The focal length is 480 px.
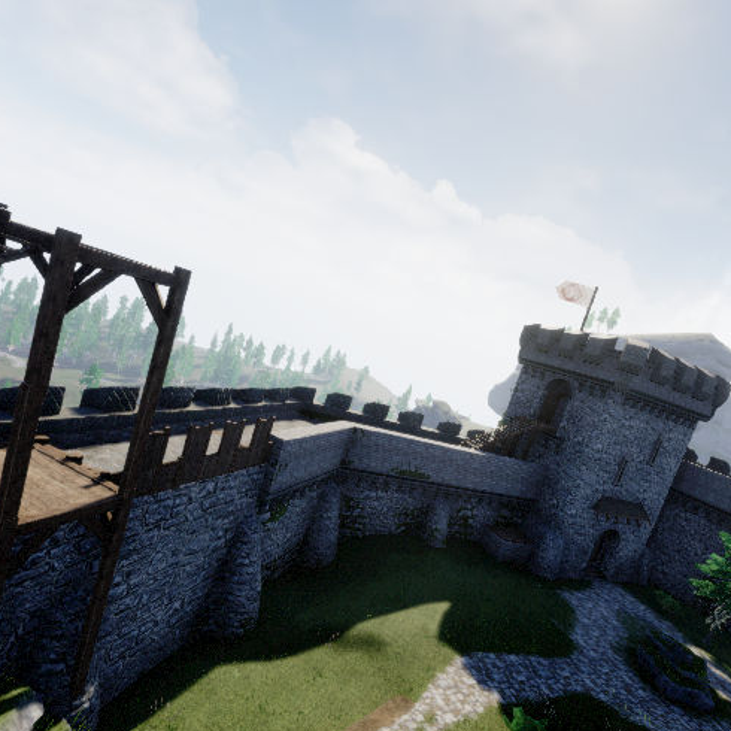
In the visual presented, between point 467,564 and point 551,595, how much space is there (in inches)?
214

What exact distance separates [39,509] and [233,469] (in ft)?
27.0

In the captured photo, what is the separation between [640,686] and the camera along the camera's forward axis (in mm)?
21137

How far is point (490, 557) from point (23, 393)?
30.8 m

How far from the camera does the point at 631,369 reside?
31.2 metres

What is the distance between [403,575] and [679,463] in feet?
80.6

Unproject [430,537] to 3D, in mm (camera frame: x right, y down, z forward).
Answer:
(4420, 11810, 31310)

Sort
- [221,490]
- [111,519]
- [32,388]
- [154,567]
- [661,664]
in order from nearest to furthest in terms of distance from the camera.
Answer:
1. [32,388]
2. [111,519]
3. [154,567]
4. [221,490]
5. [661,664]

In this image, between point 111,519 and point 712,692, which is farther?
point 712,692

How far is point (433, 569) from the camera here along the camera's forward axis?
2825 centimetres

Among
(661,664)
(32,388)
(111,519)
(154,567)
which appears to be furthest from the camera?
(661,664)

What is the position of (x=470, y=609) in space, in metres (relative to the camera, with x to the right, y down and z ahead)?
(5.63, 13.12, 24.31)

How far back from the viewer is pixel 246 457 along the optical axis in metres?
19.3

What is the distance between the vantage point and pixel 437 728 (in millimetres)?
15423

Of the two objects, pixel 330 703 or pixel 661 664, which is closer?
pixel 330 703

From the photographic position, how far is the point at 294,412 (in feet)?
99.1

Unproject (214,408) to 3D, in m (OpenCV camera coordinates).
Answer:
(-7.07, 2.13, 22.46)

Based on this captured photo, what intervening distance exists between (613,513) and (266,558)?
24898mm

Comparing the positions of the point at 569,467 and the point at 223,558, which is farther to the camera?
the point at 569,467

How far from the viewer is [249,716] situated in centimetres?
1551

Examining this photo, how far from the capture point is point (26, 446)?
941 centimetres

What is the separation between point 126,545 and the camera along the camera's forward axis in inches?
571

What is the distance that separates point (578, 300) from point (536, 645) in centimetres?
2489
